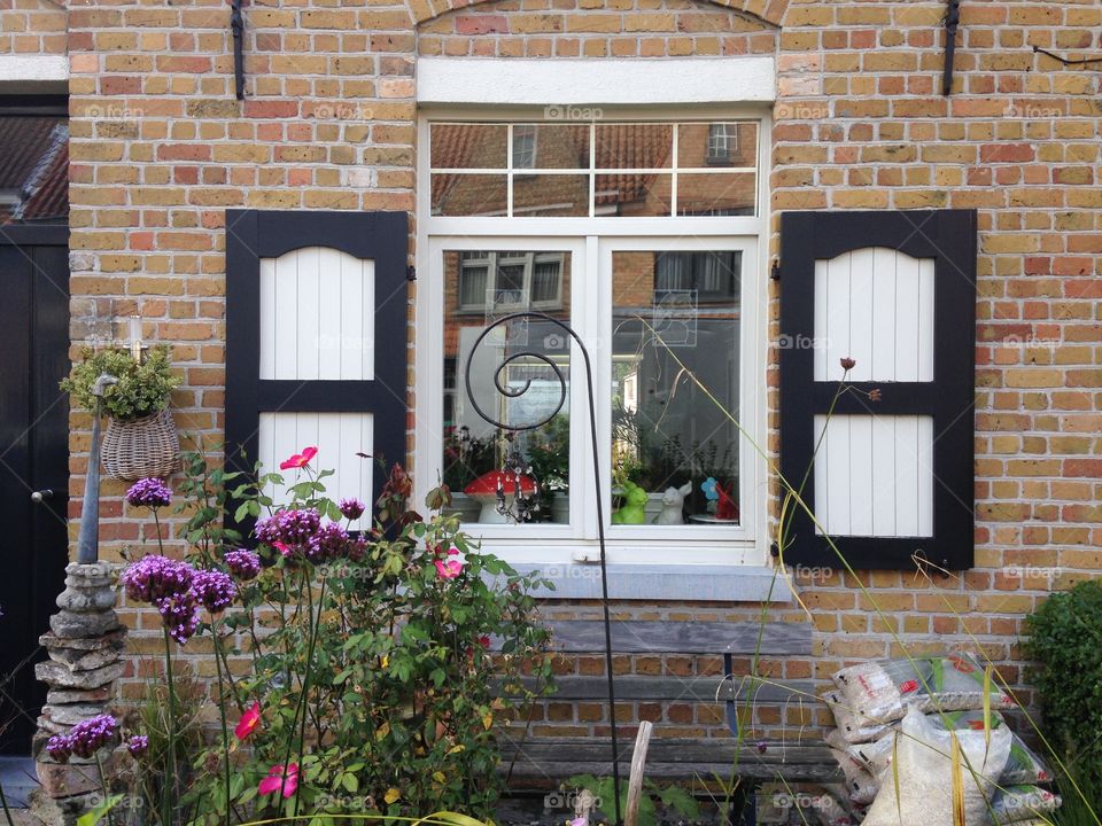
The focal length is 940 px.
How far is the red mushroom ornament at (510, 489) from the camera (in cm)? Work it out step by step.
Edges: (463, 492), (536, 492)
Physical size ≈ 30.7 cm
Apparent size = 536 - 463 = 73 px
Depth = focal length * physical size / apparent size = 940 * 30.7 / 73 = 395.3 cm
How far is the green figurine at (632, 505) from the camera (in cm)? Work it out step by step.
Edges: (630, 481), (630, 525)
Physical size ≈ 18.8 cm
Apparent size = 525 - 481 = 44 px
Depth = focal length * physical size / apparent size = 940 * 18.8 / 44 = 401.6 cm
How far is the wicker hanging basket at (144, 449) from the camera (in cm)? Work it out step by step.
Edges: (100, 447), (179, 447)
Physical size ≈ 29.5 cm
Apparent size = 179 - 100 = 79 px
Depth = focal length * physical size / apparent size = 940 * 29.5 / 79 = 351.0 cm
